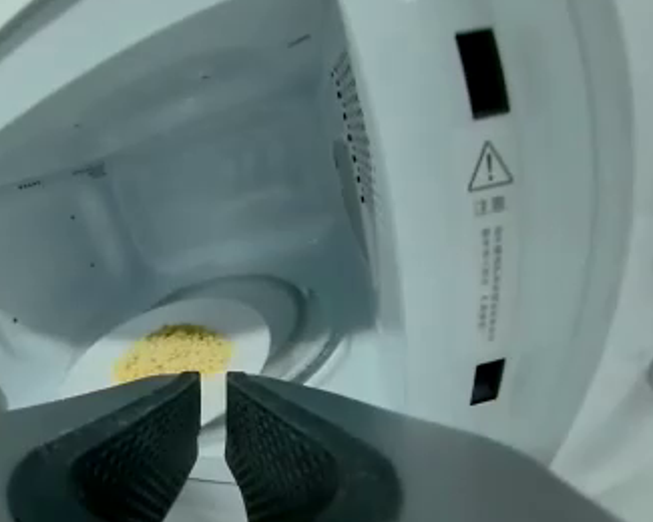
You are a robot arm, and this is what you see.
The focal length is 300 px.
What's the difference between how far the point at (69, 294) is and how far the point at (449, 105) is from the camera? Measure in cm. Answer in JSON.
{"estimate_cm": 17.2}
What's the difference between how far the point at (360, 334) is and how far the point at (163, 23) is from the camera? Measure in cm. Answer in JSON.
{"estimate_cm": 15.1}
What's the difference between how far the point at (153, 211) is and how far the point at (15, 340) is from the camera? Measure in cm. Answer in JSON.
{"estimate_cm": 17.1}
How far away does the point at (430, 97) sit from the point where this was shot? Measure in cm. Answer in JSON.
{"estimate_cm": 7.2}
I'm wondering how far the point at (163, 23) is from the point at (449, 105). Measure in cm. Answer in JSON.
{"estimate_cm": 7.7}
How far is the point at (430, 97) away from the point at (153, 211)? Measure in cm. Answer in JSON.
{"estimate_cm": 36.1}
